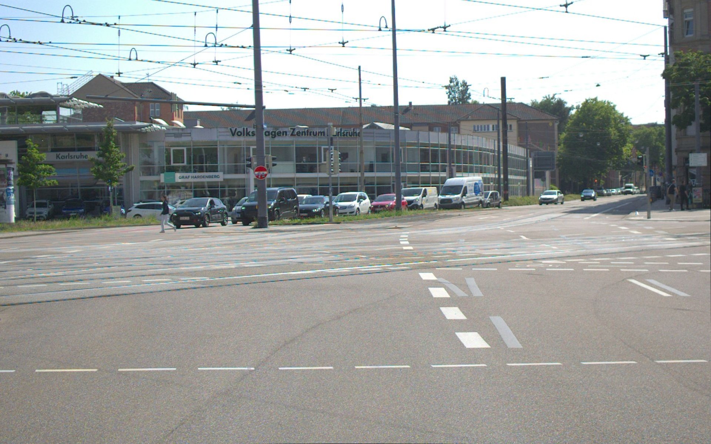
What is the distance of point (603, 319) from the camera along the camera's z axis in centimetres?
1578

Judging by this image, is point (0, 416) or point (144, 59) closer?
point (0, 416)

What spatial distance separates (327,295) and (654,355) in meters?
7.27

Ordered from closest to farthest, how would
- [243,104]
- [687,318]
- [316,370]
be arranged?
[316,370] → [687,318] → [243,104]

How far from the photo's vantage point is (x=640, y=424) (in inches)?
337

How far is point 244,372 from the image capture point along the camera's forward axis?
36.9ft

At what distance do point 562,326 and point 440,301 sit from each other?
3369 mm

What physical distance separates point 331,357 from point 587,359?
8.00ft

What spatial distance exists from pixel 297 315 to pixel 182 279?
253 inches

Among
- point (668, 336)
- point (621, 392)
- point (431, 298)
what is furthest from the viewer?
point (431, 298)

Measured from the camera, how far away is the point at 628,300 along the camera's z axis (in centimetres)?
1830

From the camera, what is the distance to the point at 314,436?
8085 mm

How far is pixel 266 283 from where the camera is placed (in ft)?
68.6

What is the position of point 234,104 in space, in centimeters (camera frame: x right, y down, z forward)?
(-521, -495, 5606)

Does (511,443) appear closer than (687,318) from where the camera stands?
Yes

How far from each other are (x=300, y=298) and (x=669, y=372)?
825 centimetres

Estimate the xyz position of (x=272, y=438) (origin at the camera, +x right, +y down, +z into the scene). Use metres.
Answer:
(-0.51, 1.39, 8.04)

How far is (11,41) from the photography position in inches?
1197

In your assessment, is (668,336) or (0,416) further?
(668,336)

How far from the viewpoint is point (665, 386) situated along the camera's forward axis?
34.1ft

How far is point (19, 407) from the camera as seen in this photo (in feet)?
30.3

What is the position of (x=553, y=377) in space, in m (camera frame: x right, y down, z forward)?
(1.73, 1.38, 10.98)

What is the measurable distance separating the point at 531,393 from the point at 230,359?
335 centimetres
